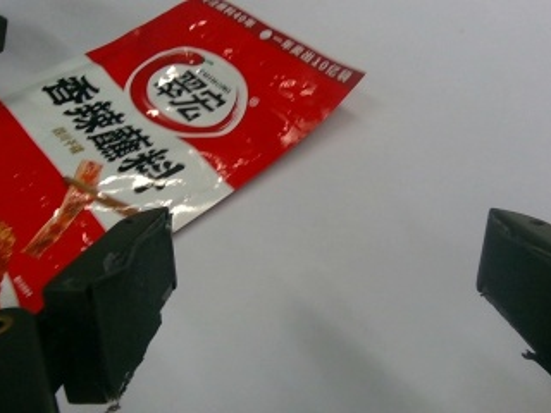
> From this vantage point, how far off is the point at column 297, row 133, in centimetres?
~20.7 centimetres
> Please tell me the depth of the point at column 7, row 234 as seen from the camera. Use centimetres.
~16.3 centimetres
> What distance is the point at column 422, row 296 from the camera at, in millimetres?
~166 millimetres
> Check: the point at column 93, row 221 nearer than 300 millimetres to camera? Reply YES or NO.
YES
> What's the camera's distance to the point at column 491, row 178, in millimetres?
~204 millimetres
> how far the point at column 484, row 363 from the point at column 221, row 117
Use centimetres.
~17.8 centimetres
